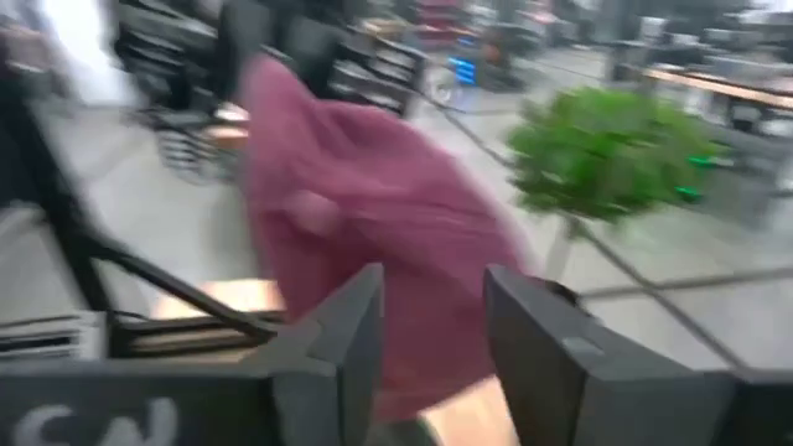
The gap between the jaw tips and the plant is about 37.7 centimetres.
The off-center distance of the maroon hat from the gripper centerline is 2.4 centimetres left.
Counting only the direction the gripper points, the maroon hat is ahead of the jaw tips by 5.1 centimetres.
